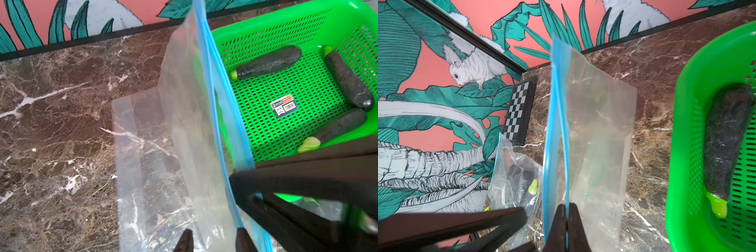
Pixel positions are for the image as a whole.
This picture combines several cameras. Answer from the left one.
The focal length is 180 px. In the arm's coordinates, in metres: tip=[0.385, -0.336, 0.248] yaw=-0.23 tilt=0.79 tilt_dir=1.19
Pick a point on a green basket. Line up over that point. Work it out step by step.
Green basket: pixel (281, 22)
Spot straight below the gripper: (193, 209)
Error right in the image ≈ 0.144 m
Error up in the image ≈ 0.297 m
Image right, in the arm's axes = (cos(yaw), sin(yaw)) = (cos(-0.23), sin(-0.23)) = (0.974, -0.228)
Image up, in the arm's axes = (-sin(yaw), cos(yaw)) = (0.228, 0.974)
Move = error right × image right + error up × image up = 0.144 × (0.974, -0.228) + 0.297 × (0.228, 0.974) = (0.208, 0.256) m
Target = tip + move = (0.385, -0.336) + (0.208, 0.256) = (0.593, -0.080) m
Distance to move = √(0.208² + 0.256²) = 0.330 m
Lined up already (within 0.02 m)? 0.330 ≥ 0.02, so no
